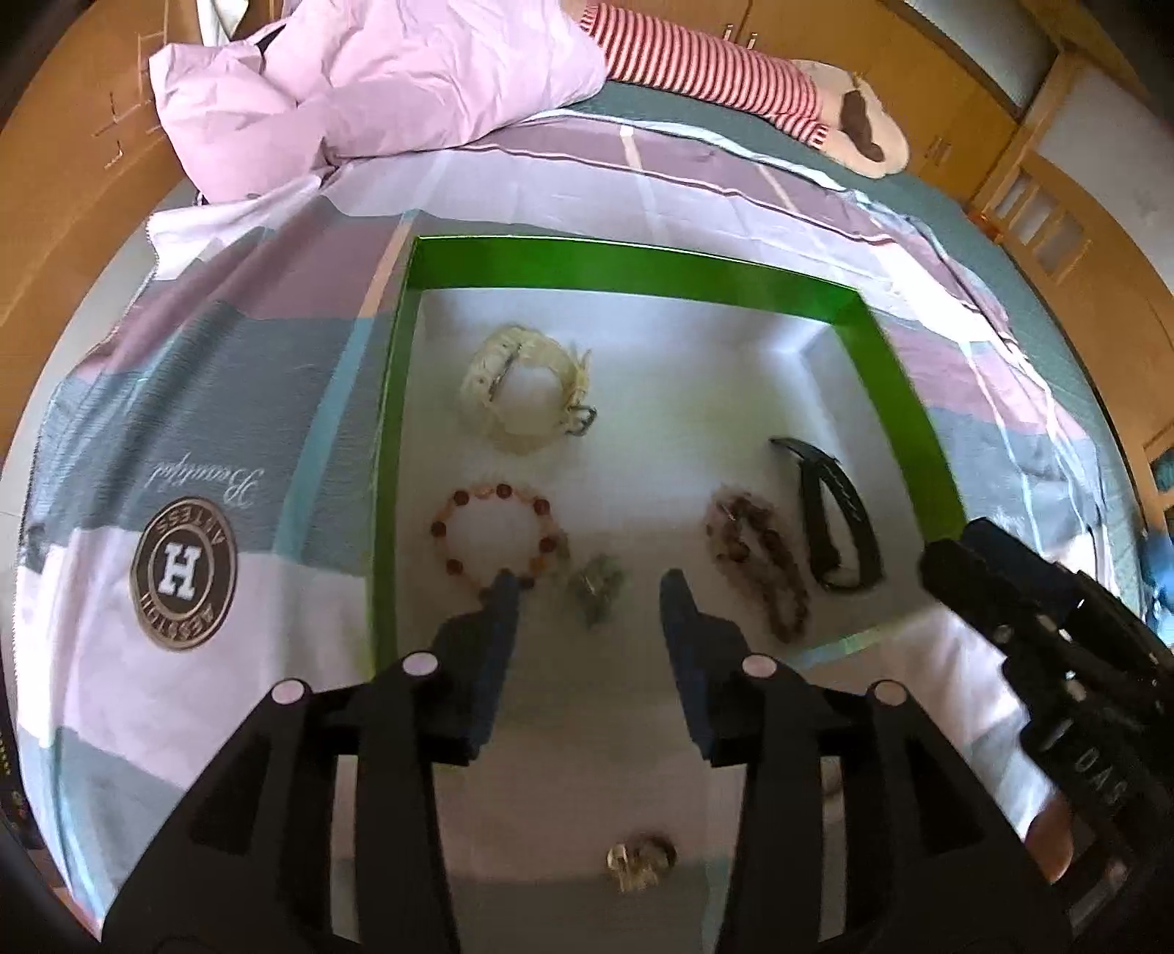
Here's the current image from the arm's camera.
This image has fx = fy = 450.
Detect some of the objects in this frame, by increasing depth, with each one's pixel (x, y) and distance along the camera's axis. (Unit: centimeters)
1. cream bracelet: [509, 346], 20.6 cm
2. brown bead bracelet: [552, 541], 20.7 cm
3. brown bead bracelet: [773, 572], 21.9 cm
4. black bracelet: [817, 468], 22.1 cm

